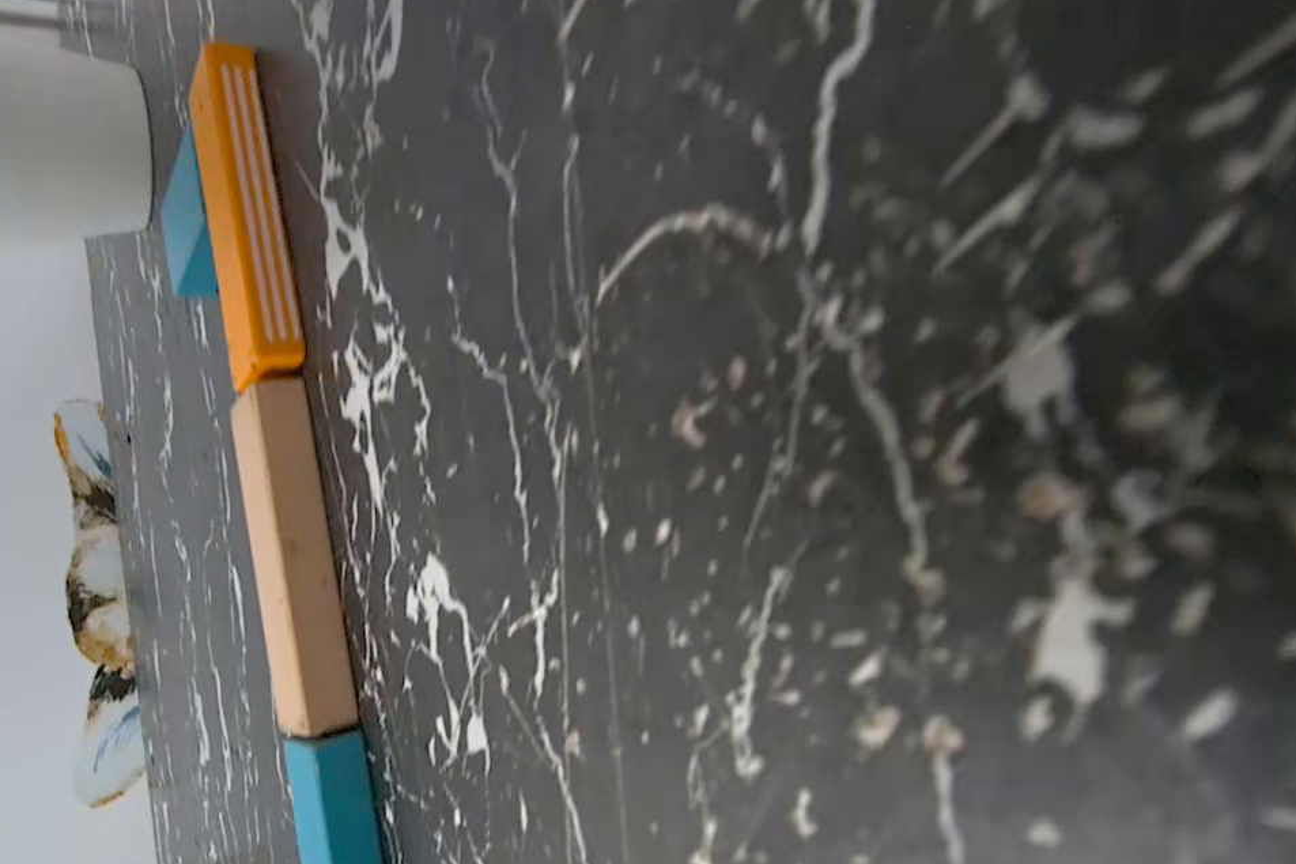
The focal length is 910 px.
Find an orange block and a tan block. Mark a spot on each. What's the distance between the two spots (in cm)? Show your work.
Orange block: at (245, 217), depth ≈ 22.8 cm
Tan block: at (272, 426), depth ≈ 22.8 cm
Gap across the image ≈ 4.9 cm
Depth gap = 22.8 − 22.8 = 0.0 cm
Distance = √(gap across the image² + depth gap²) = √(4.9² + 0.0²) = 4.9 cm
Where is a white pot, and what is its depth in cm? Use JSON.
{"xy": [27, 114], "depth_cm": 36.3}
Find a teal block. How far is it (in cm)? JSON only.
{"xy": [327, 766], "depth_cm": 22.2}
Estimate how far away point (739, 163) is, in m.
0.101
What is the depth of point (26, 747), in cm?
70.4
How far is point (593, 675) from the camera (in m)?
0.138
